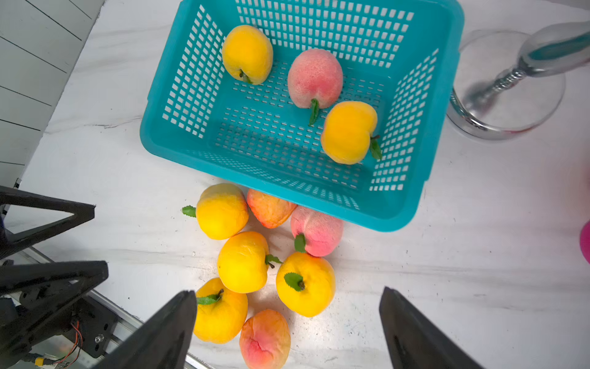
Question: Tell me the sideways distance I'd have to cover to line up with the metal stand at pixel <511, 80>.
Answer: Right 29.8 centimeters.

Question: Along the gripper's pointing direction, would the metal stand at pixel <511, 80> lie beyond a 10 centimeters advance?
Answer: Yes.

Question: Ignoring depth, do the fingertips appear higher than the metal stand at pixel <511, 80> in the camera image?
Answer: No.

